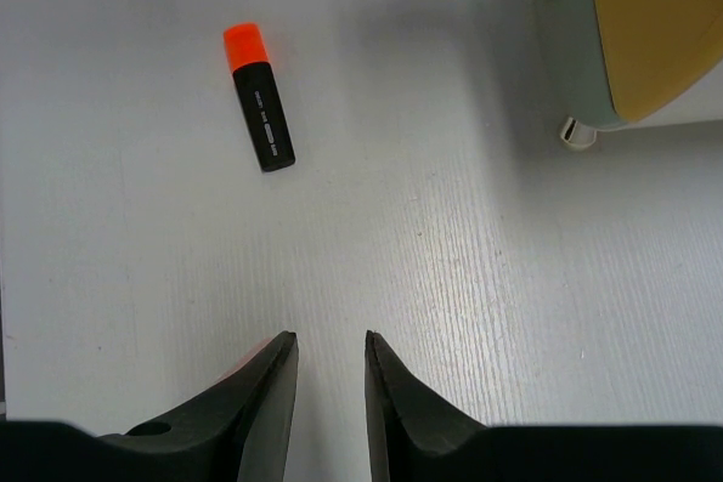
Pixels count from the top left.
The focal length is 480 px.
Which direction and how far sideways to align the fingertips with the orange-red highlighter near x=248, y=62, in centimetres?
Left 6.5 cm.

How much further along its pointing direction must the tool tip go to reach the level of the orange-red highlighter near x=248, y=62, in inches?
9.6 in.

